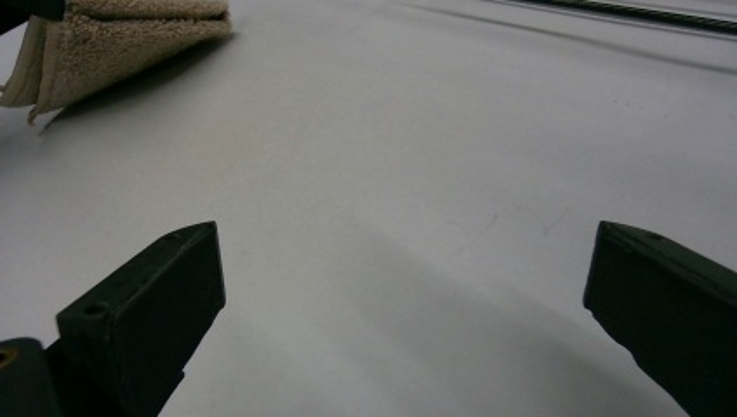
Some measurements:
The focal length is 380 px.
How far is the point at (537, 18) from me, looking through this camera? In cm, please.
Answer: 21.3
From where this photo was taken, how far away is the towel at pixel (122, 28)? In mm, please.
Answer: 247
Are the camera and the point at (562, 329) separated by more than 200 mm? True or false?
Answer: false
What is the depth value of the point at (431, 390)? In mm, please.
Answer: 117
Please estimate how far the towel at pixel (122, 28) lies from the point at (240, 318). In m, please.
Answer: 0.220
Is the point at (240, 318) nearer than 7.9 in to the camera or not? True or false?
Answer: true
